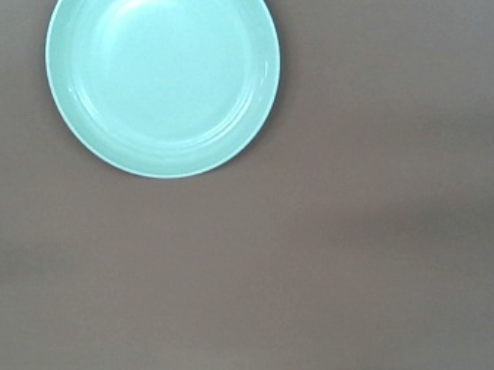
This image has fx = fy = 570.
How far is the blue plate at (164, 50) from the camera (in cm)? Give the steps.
Physical size ≈ 19.7 cm
Edge pixels: (46, 58), (279, 58)
Apparent size = 279 − 46 = 233 px
Distance from the camera = focal length × physical size / apparent size = 570 × 19.7 / 233 = 48.2 cm
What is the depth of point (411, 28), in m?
0.491
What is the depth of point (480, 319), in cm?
57.8
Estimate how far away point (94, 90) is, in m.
0.506
